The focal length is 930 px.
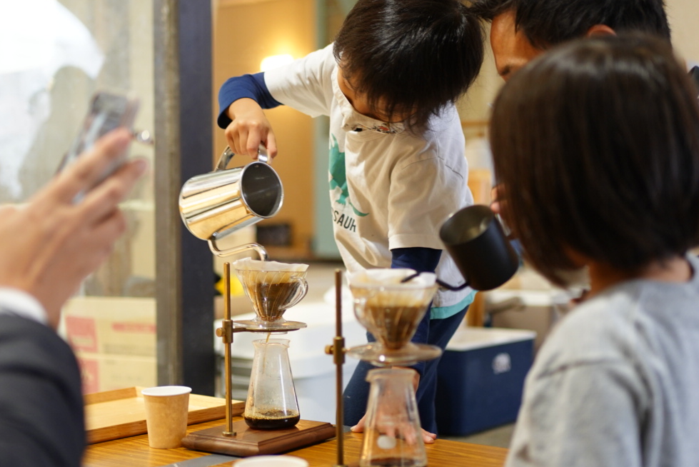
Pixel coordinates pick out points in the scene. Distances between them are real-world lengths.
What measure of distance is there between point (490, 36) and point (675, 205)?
2.13ft

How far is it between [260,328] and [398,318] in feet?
1.19

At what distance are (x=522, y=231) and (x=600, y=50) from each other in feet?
0.58

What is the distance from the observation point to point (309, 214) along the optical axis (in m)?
12.1

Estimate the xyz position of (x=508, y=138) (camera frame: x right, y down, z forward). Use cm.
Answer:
(14, -9, 83)

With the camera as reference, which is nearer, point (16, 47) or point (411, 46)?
point (411, 46)

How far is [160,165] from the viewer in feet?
9.45

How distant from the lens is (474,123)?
18.2 feet

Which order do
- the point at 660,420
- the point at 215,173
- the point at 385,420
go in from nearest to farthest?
the point at 660,420 → the point at 385,420 → the point at 215,173

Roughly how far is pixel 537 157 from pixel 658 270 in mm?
155

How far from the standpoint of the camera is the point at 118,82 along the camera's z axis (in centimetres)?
286

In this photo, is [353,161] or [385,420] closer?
[385,420]

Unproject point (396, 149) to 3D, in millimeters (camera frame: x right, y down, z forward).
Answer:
(86, -152, 1675)

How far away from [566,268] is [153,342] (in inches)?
87.3

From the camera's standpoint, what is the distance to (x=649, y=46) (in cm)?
83

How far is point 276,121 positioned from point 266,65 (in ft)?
32.2

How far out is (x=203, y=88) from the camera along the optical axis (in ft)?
9.59

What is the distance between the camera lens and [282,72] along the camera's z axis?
1.91 m

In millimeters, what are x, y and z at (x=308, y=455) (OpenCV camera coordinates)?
(-58, 313, 1319)

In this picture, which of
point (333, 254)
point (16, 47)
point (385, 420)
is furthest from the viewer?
point (333, 254)

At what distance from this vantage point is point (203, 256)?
287 cm

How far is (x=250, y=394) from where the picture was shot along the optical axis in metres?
1.45

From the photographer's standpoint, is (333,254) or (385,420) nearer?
(385,420)
